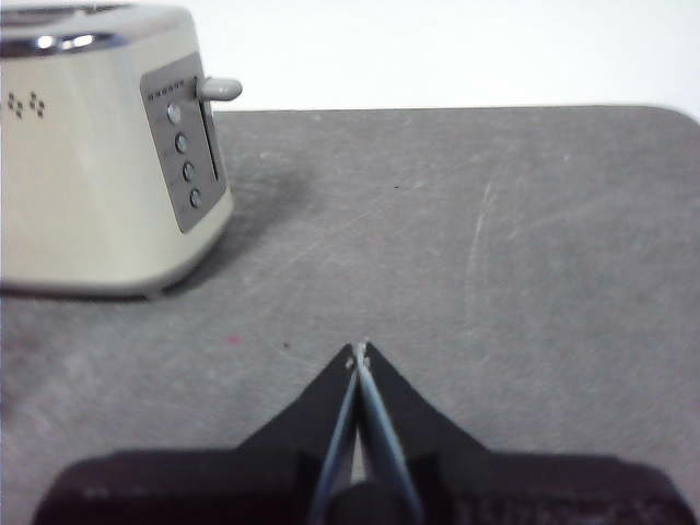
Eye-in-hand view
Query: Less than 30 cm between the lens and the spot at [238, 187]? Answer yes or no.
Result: no
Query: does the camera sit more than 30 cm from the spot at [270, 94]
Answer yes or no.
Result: yes
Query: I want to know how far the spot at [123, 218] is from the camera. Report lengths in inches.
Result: Around 12.7 in.
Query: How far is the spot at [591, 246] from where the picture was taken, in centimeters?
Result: I'd say 39.6 cm.
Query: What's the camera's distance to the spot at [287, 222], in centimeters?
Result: 46.1 cm from the camera.
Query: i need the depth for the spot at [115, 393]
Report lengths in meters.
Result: Roughly 0.292 m from the viewpoint.
